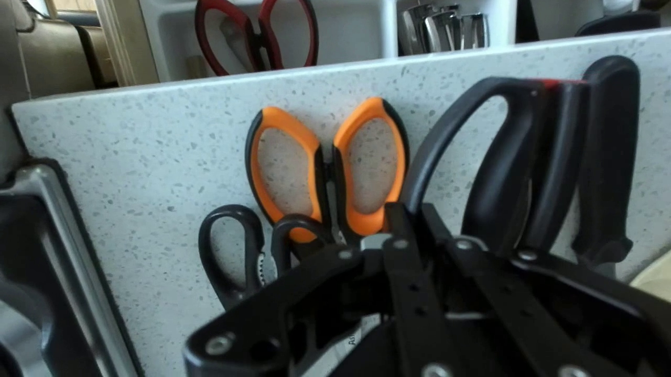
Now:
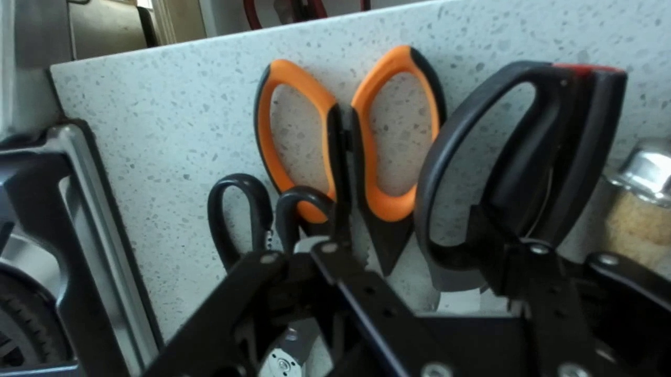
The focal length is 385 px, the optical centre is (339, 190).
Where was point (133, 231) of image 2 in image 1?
[109, 264]
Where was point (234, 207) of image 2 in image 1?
[219, 232]
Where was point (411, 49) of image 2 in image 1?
[382, 100]
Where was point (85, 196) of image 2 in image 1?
[60, 234]
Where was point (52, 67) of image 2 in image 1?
[14, 106]
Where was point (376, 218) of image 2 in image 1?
[355, 233]
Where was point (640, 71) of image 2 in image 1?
hidden
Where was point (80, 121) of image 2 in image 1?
[50, 160]
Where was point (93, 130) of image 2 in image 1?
[64, 168]
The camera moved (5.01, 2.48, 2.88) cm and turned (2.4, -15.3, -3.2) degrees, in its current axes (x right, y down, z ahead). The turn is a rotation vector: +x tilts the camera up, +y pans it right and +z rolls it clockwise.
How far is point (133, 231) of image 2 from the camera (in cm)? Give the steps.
Same point in image 1: (109, 264)
Lens distortion: small
Without the rotation = (109, 264) rotated by (-2.4, 15.3, 3.2) degrees = (227, 263)
Disparity in x = 227 - 133 = 94 px
Pixels from centre = 227 - 339 = -112 px
Depth = (focal length · move right - pixels from centre · move ahead) / disparity = (385 · 5.01 - (-112) · 2.88) / 94 = (1928.85 - (-322.56)) / 94 = 2251.41 / 94 = 24.0 cm
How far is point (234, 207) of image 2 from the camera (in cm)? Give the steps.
Same point in image 1: (219, 232)
Lens distortion: small
Without the rotation = (219, 232) rotated by (-2.4, 15.3, 3.2) degrees = (323, 242)
Disparity in x = 323 - 234 = 89 px
Pixels from centre = 323 - 339 = -16 px
Depth = (focal length · move right - pixels from centre · move ahead) / disparity = (385 · 5.01 - (-16) · 2.88) / 89 = (1928.85 - (-46.08)) / 89 = 1974.93 / 89 = 22.2 cm
